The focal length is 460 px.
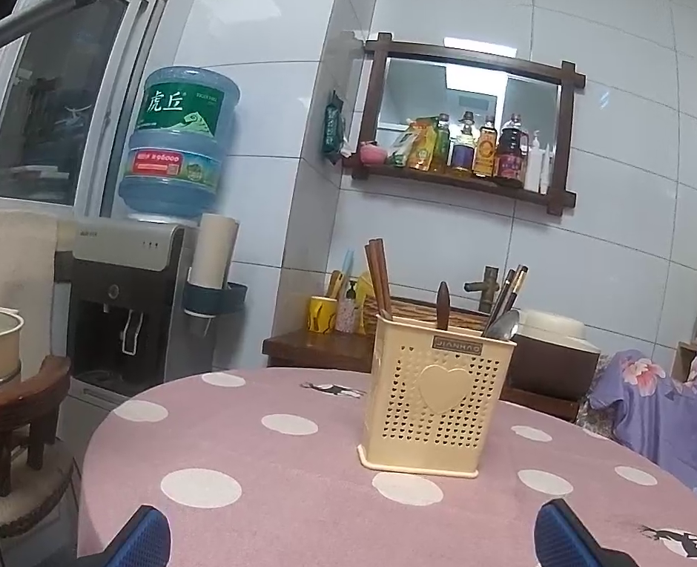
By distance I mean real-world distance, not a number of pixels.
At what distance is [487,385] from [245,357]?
2.885 ft

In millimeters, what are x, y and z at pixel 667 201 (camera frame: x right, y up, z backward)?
(1117, 353, -1317)

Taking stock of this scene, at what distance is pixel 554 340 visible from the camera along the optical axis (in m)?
0.944

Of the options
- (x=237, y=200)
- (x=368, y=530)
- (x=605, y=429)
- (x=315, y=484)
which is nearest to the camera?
(x=368, y=530)

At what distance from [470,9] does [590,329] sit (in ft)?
4.143

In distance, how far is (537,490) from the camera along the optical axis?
1.436ft

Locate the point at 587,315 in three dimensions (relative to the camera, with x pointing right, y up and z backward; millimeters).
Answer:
(803, -78, -1385)

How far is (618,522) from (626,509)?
0.159ft

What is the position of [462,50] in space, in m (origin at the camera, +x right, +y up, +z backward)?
(0.389, 0.845, -1.436)

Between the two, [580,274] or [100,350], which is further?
[580,274]

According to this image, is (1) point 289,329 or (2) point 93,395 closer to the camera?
(2) point 93,395

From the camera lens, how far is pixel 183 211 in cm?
108.0

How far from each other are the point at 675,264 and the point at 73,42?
78.12 inches

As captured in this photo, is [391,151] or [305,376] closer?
[305,376]

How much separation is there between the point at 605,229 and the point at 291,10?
48.04 inches

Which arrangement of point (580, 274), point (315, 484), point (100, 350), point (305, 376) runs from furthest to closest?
1. point (580, 274)
2. point (100, 350)
3. point (305, 376)
4. point (315, 484)

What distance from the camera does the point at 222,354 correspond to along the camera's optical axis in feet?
4.025

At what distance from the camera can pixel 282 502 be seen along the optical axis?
34.4cm

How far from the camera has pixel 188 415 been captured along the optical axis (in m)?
0.506

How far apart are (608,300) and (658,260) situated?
25.4 centimetres

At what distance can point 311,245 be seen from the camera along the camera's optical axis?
1395 millimetres

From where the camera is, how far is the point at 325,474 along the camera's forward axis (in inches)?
16.26

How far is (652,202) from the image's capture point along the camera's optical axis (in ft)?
4.373
